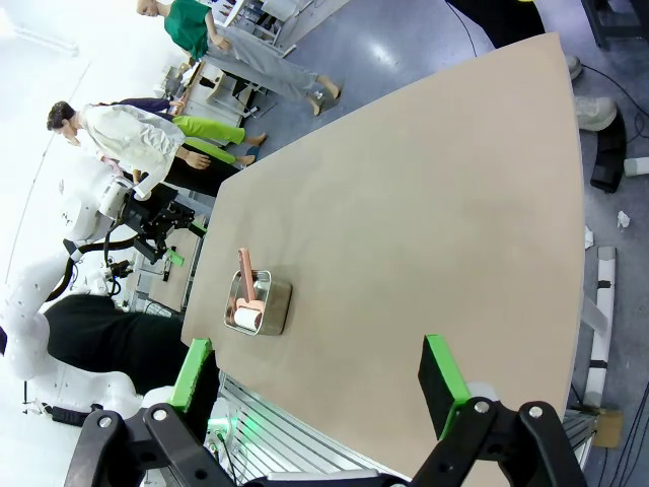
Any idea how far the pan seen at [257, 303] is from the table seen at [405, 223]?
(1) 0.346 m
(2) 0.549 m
(1) 0.346 m
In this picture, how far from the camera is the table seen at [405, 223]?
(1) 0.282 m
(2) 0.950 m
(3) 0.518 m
(3) 0.518 m
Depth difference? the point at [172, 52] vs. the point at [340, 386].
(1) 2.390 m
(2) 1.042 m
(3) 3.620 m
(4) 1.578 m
(3) 3.620 m
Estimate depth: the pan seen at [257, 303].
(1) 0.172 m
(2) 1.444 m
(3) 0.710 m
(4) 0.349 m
(3) 0.710 m
